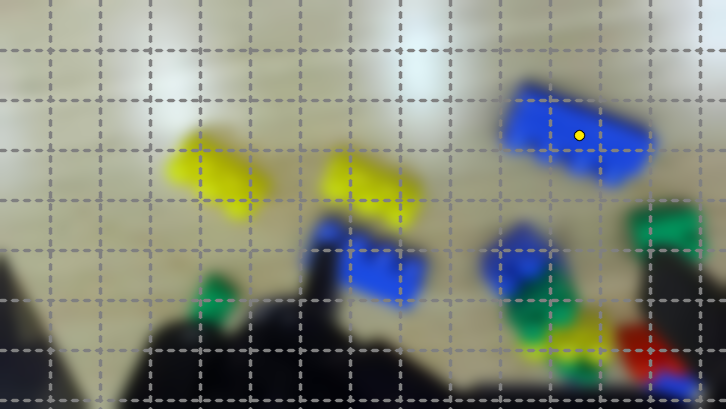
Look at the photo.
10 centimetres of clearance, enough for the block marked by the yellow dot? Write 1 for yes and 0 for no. 1
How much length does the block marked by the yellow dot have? roughly 13.6 centimetres
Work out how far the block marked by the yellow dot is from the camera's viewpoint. roughly 49.9 centimetres
